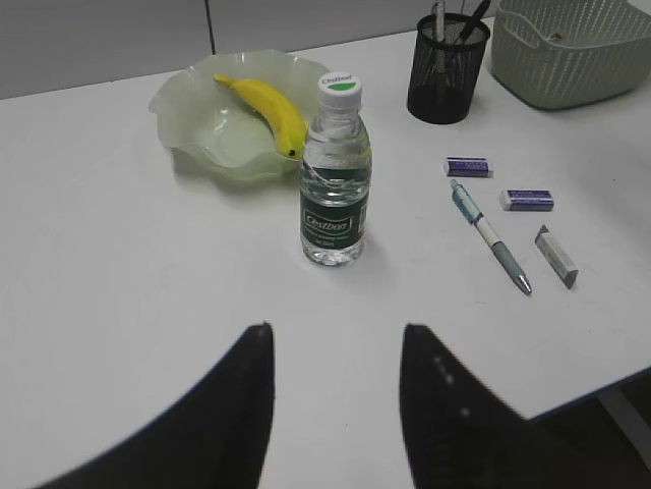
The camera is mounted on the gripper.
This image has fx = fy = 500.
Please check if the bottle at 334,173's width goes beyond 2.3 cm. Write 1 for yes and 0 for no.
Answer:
1
